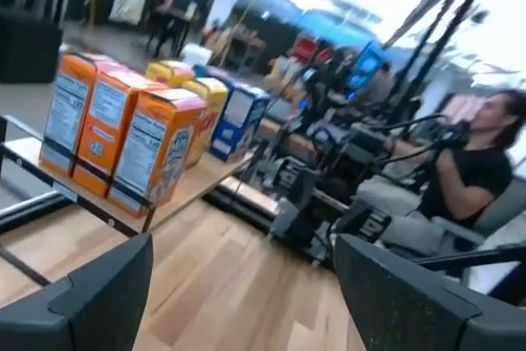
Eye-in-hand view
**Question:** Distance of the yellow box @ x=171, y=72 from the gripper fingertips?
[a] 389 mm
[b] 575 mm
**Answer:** [a] 389 mm

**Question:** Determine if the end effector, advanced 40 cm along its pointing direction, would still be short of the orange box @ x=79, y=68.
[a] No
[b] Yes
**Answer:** [a] No

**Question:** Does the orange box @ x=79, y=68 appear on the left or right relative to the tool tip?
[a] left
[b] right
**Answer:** [a] left

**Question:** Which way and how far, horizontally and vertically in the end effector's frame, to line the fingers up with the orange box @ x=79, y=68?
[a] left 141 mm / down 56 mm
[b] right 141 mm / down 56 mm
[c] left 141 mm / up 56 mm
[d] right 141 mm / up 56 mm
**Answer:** [c] left 141 mm / up 56 mm

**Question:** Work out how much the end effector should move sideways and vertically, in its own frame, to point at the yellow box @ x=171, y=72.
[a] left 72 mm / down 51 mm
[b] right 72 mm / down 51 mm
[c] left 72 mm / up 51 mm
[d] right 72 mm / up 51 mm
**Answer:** [c] left 72 mm / up 51 mm

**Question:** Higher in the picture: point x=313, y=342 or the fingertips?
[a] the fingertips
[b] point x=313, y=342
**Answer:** [a] the fingertips

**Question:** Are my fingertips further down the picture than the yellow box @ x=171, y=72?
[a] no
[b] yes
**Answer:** [b] yes

